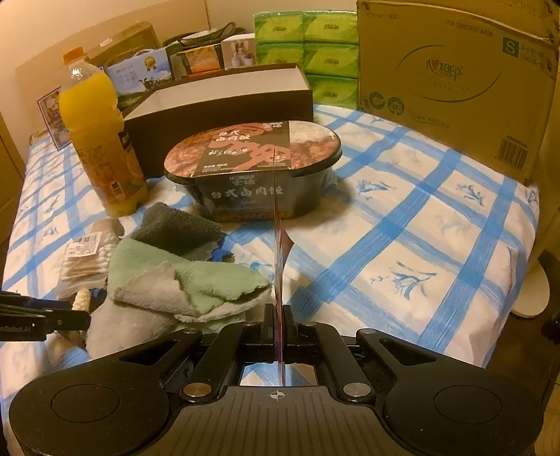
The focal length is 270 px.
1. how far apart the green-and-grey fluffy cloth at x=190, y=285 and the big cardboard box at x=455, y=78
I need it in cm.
51.9
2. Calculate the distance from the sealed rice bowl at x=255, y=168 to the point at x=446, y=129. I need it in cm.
40.3
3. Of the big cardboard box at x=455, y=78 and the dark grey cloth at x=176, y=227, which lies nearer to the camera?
dark grey cloth
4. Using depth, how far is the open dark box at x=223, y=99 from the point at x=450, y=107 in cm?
40.0
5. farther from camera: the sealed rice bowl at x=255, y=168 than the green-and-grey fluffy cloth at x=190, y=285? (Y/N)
Y
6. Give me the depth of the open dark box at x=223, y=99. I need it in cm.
36.0
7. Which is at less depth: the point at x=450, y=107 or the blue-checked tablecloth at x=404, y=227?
blue-checked tablecloth at x=404, y=227
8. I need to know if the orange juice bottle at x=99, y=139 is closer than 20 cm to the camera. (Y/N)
N
